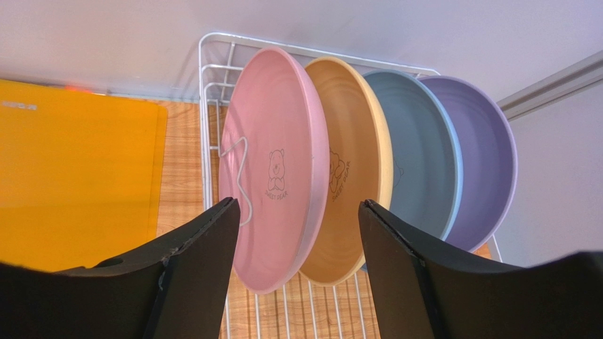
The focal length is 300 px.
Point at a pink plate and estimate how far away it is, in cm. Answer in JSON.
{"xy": [275, 116], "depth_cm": 23.8}
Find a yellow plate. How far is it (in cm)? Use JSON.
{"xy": [350, 171], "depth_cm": 23.0}
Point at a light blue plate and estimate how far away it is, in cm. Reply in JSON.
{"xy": [426, 146], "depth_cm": 26.5}
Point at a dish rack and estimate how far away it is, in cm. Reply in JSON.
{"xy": [227, 50], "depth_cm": 30.2}
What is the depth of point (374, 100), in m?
0.20
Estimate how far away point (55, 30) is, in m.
0.25
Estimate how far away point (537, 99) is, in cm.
44.6
